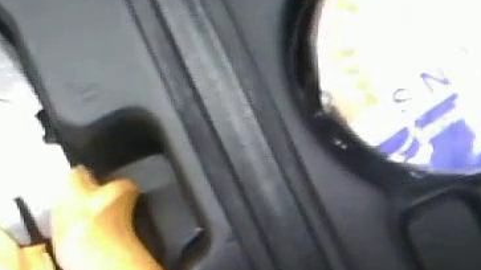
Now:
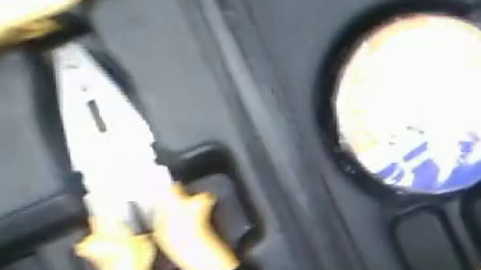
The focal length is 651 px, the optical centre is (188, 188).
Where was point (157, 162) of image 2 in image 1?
[46, 139]
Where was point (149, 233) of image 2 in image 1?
[44, 244]
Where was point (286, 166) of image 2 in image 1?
[242, 139]
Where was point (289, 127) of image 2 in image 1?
[245, 82]
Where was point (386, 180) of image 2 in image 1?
[392, 156]
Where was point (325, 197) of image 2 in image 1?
[300, 184]
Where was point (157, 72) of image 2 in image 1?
[46, 6]
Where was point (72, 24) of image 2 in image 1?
out of view
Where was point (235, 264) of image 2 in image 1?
out of view
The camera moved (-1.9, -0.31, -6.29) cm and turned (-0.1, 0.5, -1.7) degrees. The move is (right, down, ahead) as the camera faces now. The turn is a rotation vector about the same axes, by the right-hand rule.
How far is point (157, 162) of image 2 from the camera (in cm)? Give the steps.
In image 1: (46, 139)
Lens distortion: small
With the camera's turn undone = (46, 139) rotated by (0.1, -0.5, 1.7) degrees = (42, 133)
Parallax in x = 42 - 157 = -115 px
Pixels from centre = 42 - 188 = -146 px
Depth = (focal length · move right - pixels from centre · move ahead) / parallax = (651 · (-1.9) - (-146) · (-6.29)) / (-115) = (-1236.9 - 918.34) / (-115) = -2155.24 / (-115) = 18.7 cm
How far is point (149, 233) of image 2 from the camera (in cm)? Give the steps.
In image 1: (44, 244)
Lens distortion: small
With the camera's turn undone = (44, 244) rotated by (0.1, -0.5, 1.7) degrees = (36, 239)
Parallax in x = 36 - 149 = -113 px
Pixels from centre = 36 - 188 = -152 px
Depth = (focal length · move right - pixels from centre · move ahead) / parallax = (651 · (-1.9) - (-152) · (-6.29)) / (-113) = (-1236.9 - 956.08) / (-113) = -2192.98 / (-113) = 19.4 cm
